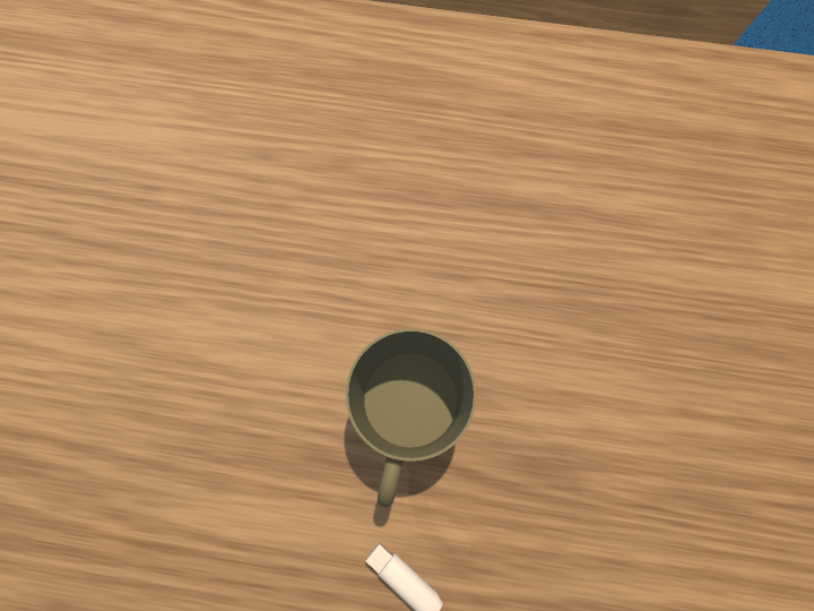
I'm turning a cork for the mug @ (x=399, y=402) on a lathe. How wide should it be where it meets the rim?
~0.071 m.
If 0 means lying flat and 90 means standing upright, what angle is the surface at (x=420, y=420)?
~0 degrees.
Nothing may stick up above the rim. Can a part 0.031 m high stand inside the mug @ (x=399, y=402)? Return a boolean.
True
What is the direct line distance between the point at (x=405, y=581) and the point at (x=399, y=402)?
~0.111 m.
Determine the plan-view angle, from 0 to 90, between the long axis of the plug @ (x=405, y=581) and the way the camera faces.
~48 degrees.
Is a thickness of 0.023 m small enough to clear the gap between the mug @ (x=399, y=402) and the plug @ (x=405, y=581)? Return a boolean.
True
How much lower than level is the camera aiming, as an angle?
~76 degrees.
